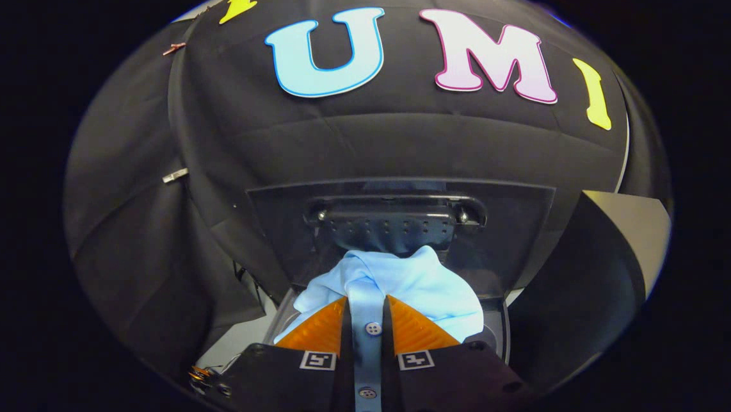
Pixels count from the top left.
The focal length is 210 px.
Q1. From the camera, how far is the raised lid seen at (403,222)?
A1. I'd estimate 21 cm.

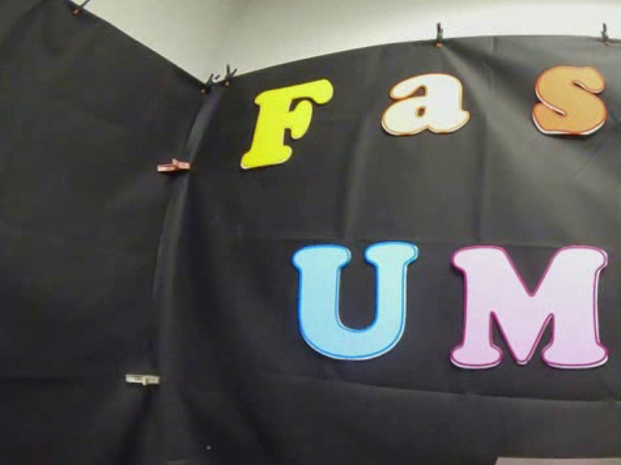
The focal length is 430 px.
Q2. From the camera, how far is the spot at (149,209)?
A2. I'd estimate 62 cm.

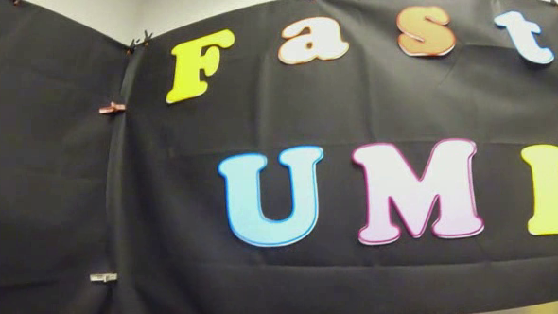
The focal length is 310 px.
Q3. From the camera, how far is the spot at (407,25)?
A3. I'd estimate 42 cm.

